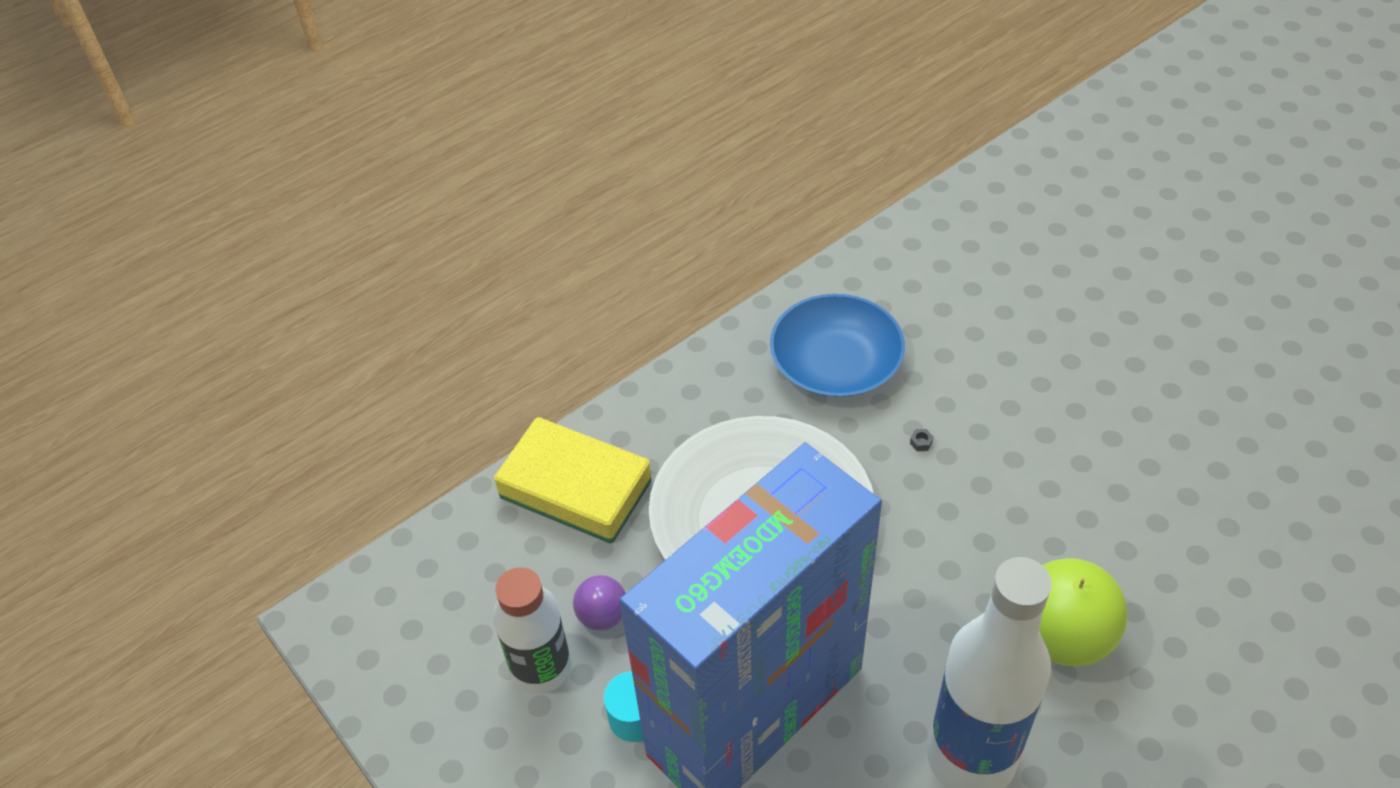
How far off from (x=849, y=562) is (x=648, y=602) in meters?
0.132

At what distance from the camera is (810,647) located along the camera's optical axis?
83.2 cm

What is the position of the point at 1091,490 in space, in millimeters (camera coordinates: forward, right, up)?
(1030, 304, -75)

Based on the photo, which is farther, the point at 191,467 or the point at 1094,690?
the point at 191,467

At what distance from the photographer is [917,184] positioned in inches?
90.12

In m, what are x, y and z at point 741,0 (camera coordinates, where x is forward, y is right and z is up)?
(2.640, 0.083, 0.783)

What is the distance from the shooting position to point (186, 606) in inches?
71.73

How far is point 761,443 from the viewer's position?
105.6 centimetres

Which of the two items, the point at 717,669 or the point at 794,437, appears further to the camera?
the point at 794,437

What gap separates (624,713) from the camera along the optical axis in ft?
2.932

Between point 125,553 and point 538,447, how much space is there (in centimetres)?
110.0

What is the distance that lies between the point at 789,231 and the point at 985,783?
57.72 inches

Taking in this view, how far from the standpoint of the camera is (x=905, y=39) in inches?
100.07

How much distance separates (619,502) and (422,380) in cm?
111.9

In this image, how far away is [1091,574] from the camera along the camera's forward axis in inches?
35.73

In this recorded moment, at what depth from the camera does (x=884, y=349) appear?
1.116 meters

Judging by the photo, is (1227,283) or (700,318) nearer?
(1227,283)
